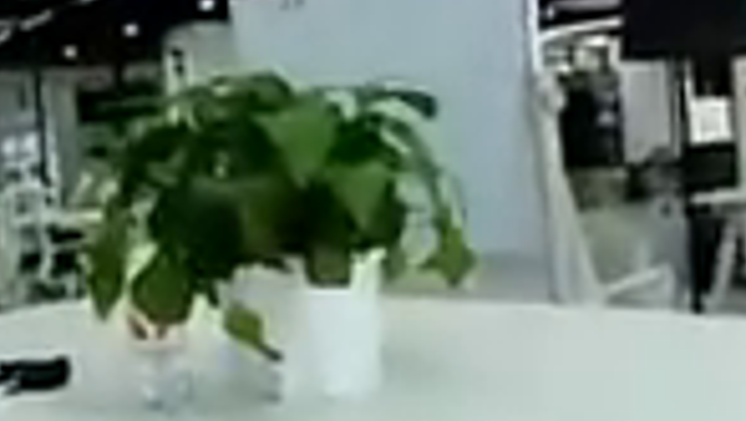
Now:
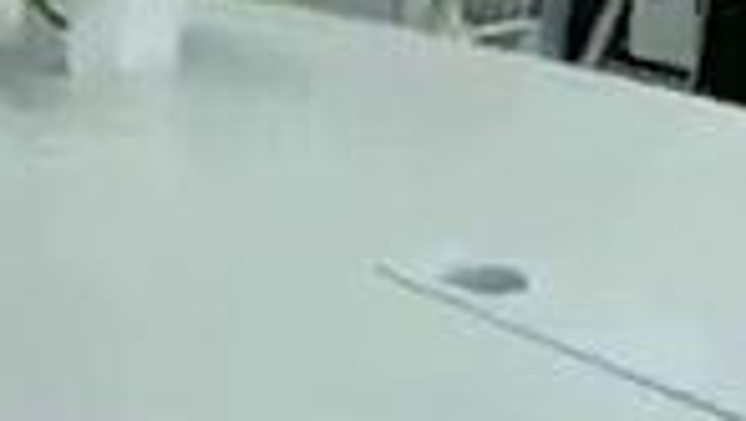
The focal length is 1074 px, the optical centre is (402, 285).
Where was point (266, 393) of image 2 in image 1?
out of view
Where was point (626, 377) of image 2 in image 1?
out of view
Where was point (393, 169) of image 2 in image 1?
out of view
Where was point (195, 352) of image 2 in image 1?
out of view
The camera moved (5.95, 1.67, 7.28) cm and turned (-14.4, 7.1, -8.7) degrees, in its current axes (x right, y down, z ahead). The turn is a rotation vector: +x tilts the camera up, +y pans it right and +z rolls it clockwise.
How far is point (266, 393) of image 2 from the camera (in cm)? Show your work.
Same point in image 1: out of view, so can't triangulate
Estimated depth ≈ 37.5 cm
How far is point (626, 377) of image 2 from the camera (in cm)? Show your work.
Same point in image 1: out of view, so can't triangulate
Estimated depth ≈ 41.4 cm
